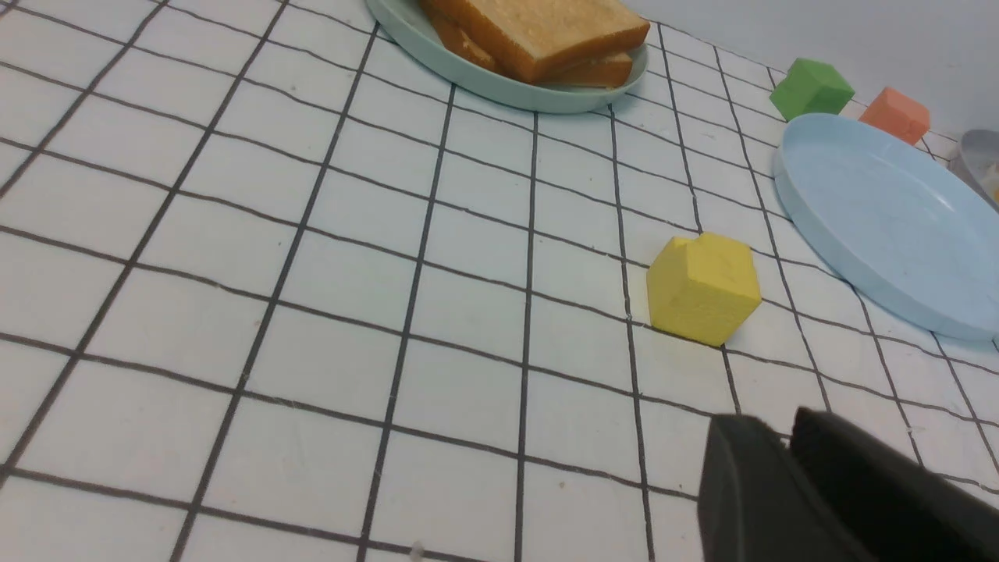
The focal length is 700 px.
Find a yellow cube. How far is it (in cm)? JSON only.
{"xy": [702, 289], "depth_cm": 29.6}
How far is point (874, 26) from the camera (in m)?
0.547
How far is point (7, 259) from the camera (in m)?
0.225
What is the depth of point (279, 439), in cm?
21.8
